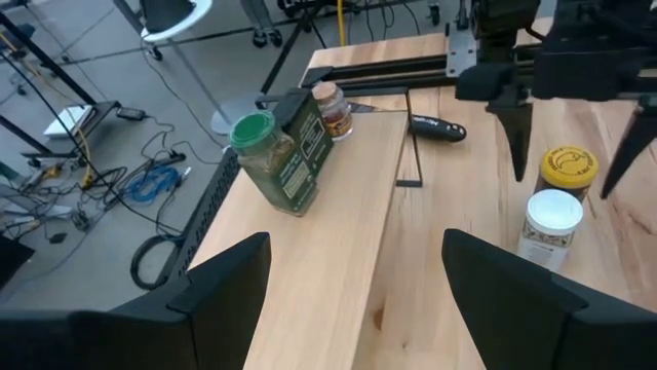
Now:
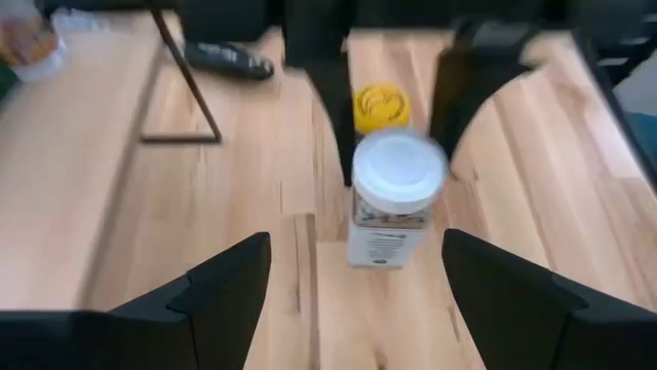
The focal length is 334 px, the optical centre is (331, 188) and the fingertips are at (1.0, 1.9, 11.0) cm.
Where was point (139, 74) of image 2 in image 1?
[398, 137]
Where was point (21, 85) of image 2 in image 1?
[334, 146]
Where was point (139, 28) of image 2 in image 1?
[395, 107]
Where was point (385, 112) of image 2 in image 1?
[574, 168]
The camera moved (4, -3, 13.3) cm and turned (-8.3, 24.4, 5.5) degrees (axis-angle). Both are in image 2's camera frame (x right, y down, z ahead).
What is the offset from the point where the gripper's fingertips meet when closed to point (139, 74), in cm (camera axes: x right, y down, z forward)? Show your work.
Match in image 1: (398, 137)
Lens distortion: small
Corrected for the turn = (398, 137) rotated by (8.3, -24.4, -5.5) degrees = (245, 85)
Disparity in x = 245 - 139 = 106 px
Pixels from centre = 245 - 331 = -86 px
Depth = (focal length * move right - pixels from centre * move ahead) / disparity = (334 * 4 - (-86) * 13.3) / 106 = (1336 - (-1143.8)) / 106 = 2479.8 / 106 = 23.4 cm
Right of the camera ≈ -13.6 cm
Down from the camera ≈ -8.1 cm
From the fingertips = (right, down, depth) - fingertips = (-13.6, -8.1, 23.4) - (1.0, 1.9, 11.0) = (-14.6, -10.0, 12.4) cm
If I closed now, would that point be between the fingertips? no
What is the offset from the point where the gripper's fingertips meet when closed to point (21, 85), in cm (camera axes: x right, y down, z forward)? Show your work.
Match in image 1: (334, 146)
Lens distortion: small
Corrected for the turn = (334, 146) rotated by (8.3, -24.4, -5.5) degrees = (173, 96)
Disparity in x = 173 - 21 = 152 px
Pixels from centre = 173 - 331 = -158 px
Depth = (focal length * move right - pixels from centre * move ahead) / disparity = (334 * 4 - (-158) * 13.3) / 152 = (1336 - (-2101.4)) / 152 = 3437.4 / 152 = 22.6 cm
Right of the camera ≈ -21.3 cm
Down from the camera ≈ -7.0 cm
From the fingertips = (right, down, depth) - fingertips = (-21.3, -7.0, 22.6) - (1.0, 1.9, 11.0) = (-22.3, -8.9, 11.6) cm
If I closed now, would that point be between the fingertips? no
